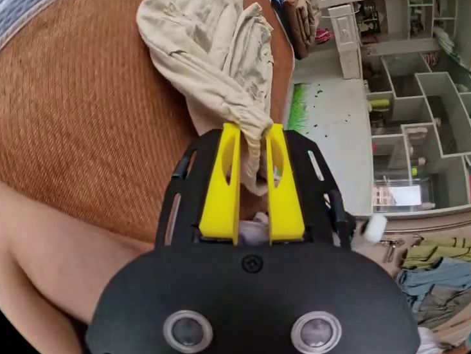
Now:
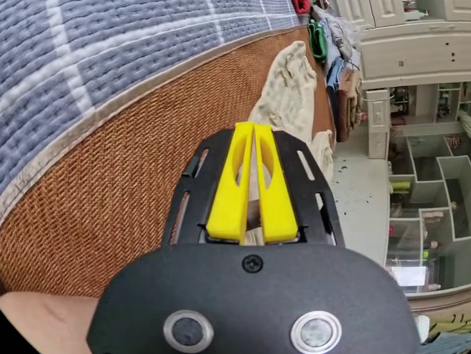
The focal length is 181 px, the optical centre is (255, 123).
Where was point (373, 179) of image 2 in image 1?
[350, 99]
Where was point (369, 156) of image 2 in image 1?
[343, 76]
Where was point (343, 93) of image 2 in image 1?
[290, 4]
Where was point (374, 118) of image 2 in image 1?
[341, 35]
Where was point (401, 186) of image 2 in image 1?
[380, 104]
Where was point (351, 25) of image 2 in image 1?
out of view
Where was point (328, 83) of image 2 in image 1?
out of view
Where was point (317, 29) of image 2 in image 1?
out of view
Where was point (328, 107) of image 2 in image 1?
[279, 25]
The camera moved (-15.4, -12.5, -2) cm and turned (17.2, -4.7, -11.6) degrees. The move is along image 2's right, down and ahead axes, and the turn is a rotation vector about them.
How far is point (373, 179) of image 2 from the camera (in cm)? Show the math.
Same point in image 1: (350, 99)
Lens distortion: too large to triangulate
Depth by eye: about 179.5 cm
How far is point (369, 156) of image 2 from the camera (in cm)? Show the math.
Same point in image 1: (343, 76)
Lens distortion: too large to triangulate
Depth by eye: about 204.0 cm
